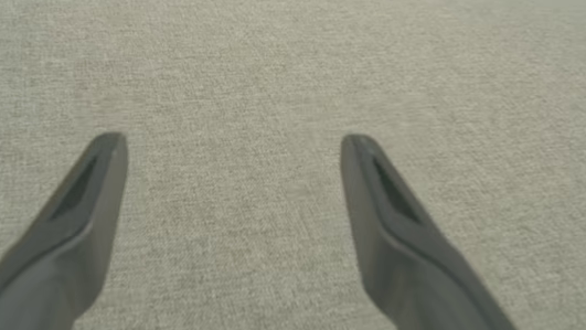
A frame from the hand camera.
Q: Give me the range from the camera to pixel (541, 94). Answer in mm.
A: 276 millimetres
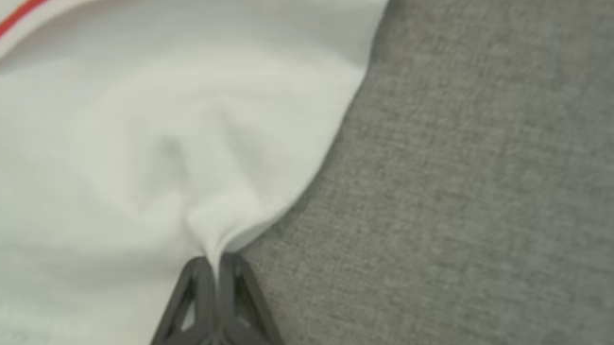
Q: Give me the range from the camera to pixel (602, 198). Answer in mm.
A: 95 millimetres
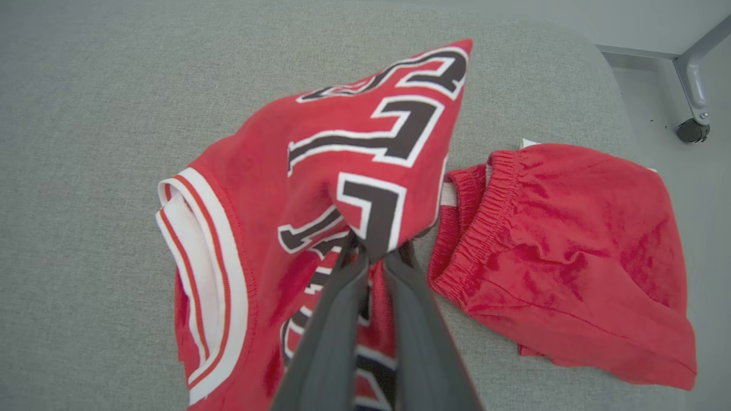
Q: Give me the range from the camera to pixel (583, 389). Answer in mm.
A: 188 millimetres
